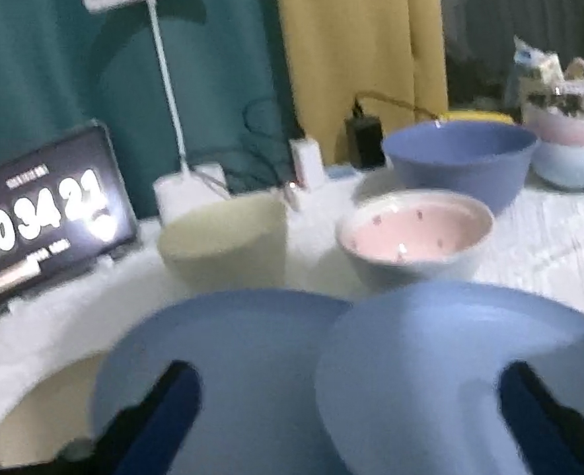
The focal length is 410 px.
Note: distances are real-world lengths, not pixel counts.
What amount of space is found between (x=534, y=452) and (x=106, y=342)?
1.114 feet

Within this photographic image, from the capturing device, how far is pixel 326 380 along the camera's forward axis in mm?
164

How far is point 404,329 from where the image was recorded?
0.21 metres

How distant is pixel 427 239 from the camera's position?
33.6cm

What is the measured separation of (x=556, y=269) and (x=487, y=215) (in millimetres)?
83

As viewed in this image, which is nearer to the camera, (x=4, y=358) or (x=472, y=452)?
(x=472, y=452)

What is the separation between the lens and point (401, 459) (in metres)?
0.14

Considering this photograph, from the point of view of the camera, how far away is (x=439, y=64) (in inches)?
20.11

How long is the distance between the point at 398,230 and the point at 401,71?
28.4cm

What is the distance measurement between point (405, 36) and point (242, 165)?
0.934 feet

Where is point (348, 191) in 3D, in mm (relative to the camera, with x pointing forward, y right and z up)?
(499, 70, 58)

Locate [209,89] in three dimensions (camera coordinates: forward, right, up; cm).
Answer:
(50.3, -11.2, 19.4)

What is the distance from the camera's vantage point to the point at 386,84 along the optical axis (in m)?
0.52

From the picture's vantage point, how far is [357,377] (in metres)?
0.18

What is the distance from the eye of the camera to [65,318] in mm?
375

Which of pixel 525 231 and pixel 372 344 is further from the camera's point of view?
pixel 525 231

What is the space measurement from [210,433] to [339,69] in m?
0.46

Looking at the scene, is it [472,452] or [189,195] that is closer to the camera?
[472,452]

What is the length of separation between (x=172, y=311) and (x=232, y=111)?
14.12 inches

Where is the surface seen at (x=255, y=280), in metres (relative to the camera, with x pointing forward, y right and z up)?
(0.323, -0.030, -0.034)

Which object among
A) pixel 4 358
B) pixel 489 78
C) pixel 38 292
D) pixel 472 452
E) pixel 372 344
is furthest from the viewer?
pixel 489 78

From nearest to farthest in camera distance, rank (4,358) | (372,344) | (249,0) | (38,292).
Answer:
(372,344), (4,358), (38,292), (249,0)

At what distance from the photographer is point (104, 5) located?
1.195 ft
